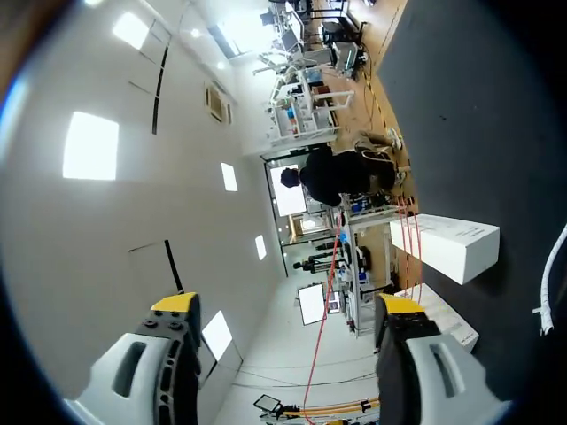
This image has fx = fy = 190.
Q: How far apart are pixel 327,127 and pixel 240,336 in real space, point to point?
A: Roughly 4.82 m
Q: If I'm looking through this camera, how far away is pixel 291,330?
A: Roughly 3.32 m
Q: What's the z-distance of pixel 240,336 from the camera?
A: Roughly 2.77 m
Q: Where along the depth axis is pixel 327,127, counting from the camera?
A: Roughly 4.09 m
